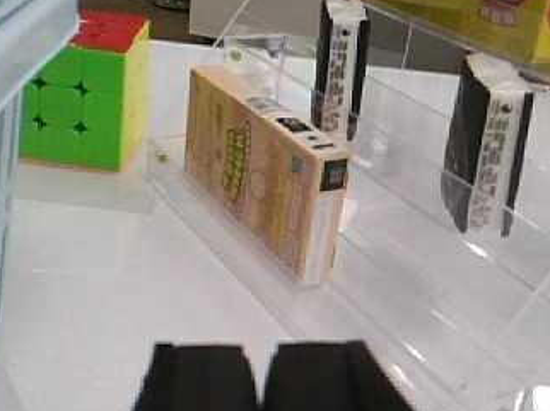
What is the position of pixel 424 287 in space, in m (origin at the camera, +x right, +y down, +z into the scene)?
(0.089, 0.049, 0.510)

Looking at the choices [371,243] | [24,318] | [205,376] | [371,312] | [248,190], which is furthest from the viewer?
[371,243]

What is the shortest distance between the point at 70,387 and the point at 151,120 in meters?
0.331

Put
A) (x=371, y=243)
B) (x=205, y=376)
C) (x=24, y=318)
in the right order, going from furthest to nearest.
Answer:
(x=371, y=243) → (x=24, y=318) → (x=205, y=376)

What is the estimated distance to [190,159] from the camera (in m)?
0.579

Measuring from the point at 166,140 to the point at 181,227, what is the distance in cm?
8.2

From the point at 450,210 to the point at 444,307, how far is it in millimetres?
97

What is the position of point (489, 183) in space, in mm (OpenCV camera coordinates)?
(101, -11, 400)

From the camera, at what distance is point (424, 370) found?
43.9 centimetres

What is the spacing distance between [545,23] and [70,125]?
12.48 inches

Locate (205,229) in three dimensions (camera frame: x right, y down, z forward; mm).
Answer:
(-45, 15, 541)

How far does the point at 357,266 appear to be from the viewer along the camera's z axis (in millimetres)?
523

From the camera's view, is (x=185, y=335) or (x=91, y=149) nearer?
(x=185, y=335)

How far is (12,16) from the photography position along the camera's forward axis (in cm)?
27.4

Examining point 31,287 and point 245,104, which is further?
point 245,104

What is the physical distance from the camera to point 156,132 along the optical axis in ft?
2.191

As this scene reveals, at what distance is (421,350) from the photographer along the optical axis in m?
0.454

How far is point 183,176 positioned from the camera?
1.934ft

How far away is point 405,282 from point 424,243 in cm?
5.6

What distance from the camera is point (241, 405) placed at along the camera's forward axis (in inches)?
3.90

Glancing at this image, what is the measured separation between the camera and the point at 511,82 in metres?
0.389

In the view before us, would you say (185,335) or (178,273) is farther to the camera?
(178,273)

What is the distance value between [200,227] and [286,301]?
9.3 cm
